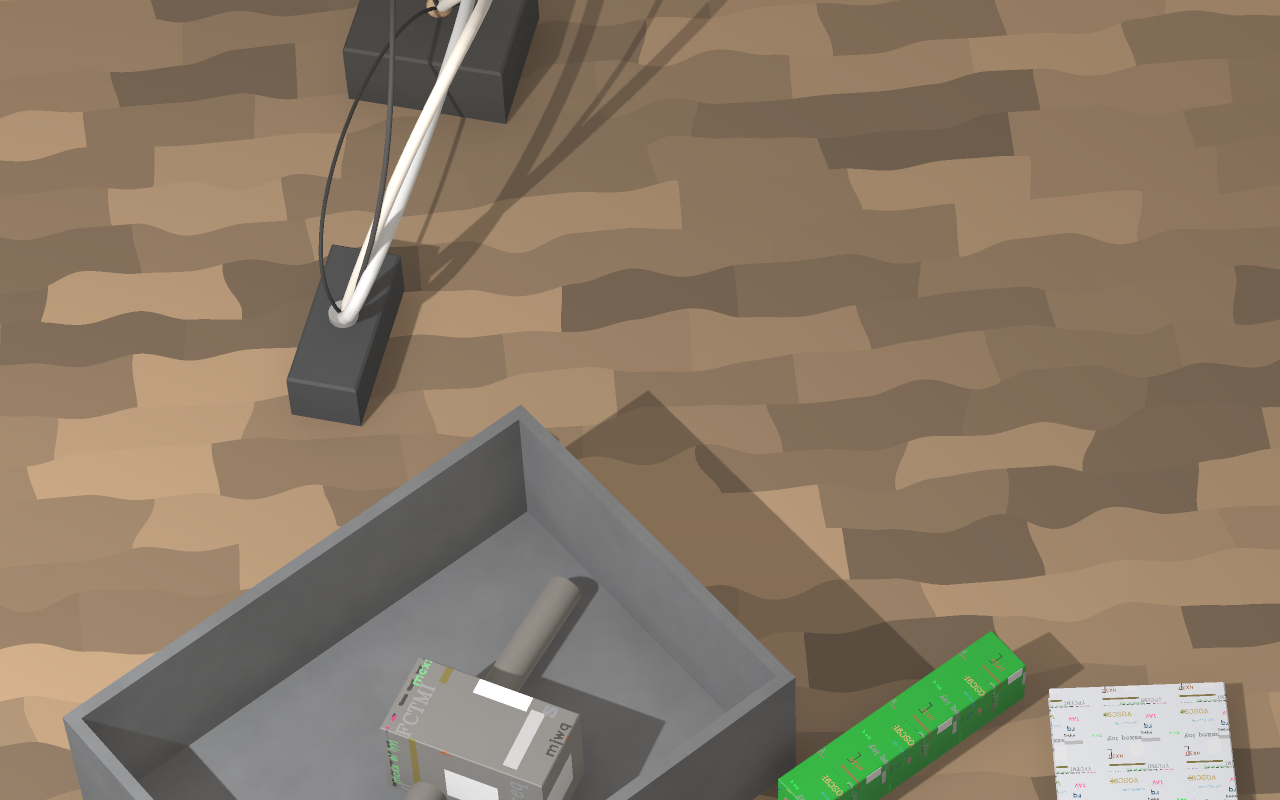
> Tell me the distance from the viewpoint to the box at (x=479, y=739).
1: 3.21 metres
2: 6.76 metres
3: 14.24 metres
4: 29.98 metres
1
> Tell me the distance from the viewpoint to the surface at (x=687, y=220).
1: 2.26 metres
2: 3.57 metres
3: 1.44 metres
2
> Tell me the distance from the viewpoint to the surface at (x=235, y=262).
1: 3.56 metres
2: 7.76 metres
1
> Tell me the distance from the viewpoint to the surface at (x=725, y=698).
1: 3.29 metres
2: 4.69 metres
1
> Tell me the distance from the viewpoint to the surface at (x=1252, y=137).
1: 2.45 metres
2: 7.74 metres
3: 3.60 metres
4: 5.27 metres
3
> Tell me the distance from the viewpoint to the surface at (x=509, y=89).
1: 3.62 metres
2: 7.52 metres
1
> Tell me how far it is between the box at (x=479, y=739) and the surface at (x=235, y=262).
1: 0.52 metres
2: 0.29 metres
3: 0.93 metres
1
